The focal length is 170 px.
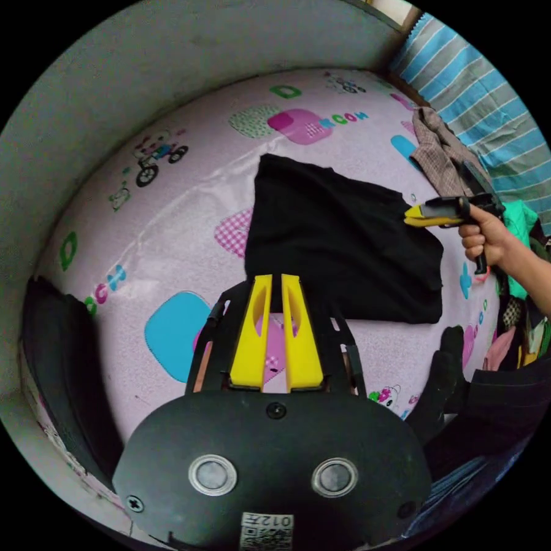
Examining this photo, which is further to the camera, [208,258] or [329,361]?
[208,258]

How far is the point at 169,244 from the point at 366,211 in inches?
12.42

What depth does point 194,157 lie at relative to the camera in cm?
25.2

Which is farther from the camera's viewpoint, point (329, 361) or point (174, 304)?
point (174, 304)

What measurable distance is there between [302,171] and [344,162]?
104 millimetres

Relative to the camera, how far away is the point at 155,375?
0.20m

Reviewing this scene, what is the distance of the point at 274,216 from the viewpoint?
0.797ft

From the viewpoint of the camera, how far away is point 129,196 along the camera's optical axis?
0.23 m

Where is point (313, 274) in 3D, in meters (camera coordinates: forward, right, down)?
(0.237, 0.053, -0.002)

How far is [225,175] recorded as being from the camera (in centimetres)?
25.1

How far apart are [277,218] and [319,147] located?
185 millimetres

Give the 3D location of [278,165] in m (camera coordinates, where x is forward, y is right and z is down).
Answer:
(0.249, 0.006, -0.179)

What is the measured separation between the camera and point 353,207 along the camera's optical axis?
9.82 inches

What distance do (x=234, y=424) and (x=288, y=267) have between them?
0.679 feet

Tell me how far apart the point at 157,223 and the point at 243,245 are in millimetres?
150

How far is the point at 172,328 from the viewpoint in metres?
0.22

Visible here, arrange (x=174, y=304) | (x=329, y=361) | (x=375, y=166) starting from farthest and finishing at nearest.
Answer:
(x=375, y=166)
(x=174, y=304)
(x=329, y=361)

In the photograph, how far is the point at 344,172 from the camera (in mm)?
270

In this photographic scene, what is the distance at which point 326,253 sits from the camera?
0.784 feet

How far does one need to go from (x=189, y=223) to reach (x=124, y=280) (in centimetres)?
14.7

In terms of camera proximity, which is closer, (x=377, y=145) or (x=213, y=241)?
(x=213, y=241)

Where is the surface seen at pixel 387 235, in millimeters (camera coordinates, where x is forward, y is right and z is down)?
(247, 185, -67)

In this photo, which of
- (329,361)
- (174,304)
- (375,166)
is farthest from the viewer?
(375,166)
